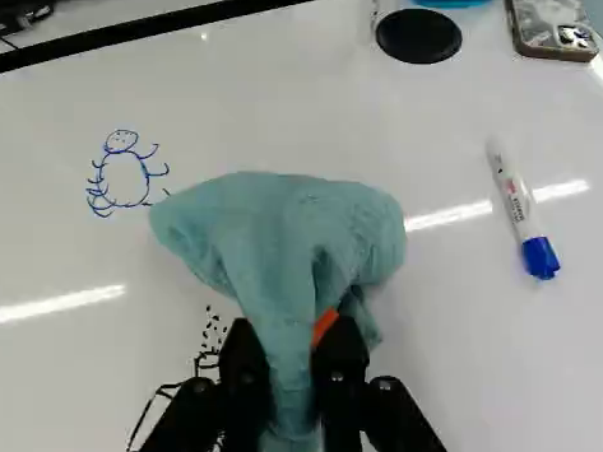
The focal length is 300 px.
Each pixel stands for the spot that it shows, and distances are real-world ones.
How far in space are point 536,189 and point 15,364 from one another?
16.71 inches

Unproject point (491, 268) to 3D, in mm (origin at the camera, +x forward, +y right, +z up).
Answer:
(229, 141, -32)

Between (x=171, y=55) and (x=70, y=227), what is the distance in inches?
8.55

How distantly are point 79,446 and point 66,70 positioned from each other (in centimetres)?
37.3

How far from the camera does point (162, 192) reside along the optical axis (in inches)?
10.46

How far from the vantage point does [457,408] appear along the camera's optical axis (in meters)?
0.186

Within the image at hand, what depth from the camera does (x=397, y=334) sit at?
0.682ft

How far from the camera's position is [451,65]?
1.083ft

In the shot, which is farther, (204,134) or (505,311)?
(204,134)

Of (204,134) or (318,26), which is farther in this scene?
(318,26)

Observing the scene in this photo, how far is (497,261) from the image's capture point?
0.232m

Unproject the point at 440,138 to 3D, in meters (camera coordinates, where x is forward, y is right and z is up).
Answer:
(0.288, 0.124, 0.078)

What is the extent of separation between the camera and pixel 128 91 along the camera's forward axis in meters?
0.324

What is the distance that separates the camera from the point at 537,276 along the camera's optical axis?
0.731ft

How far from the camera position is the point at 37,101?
1.053 feet

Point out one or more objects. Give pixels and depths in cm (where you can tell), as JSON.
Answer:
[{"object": "blue-capped marker", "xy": [523, 211], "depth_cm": 23.6}, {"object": "green towel", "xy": [278, 238]}, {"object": "white bench", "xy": [584, 360], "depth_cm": 19.8}, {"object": "blue doodle", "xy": [128, 180], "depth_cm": 27.3}, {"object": "black drawing", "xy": [170, 395]}]

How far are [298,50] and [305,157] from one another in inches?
5.60

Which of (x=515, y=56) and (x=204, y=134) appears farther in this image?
(x=515, y=56)
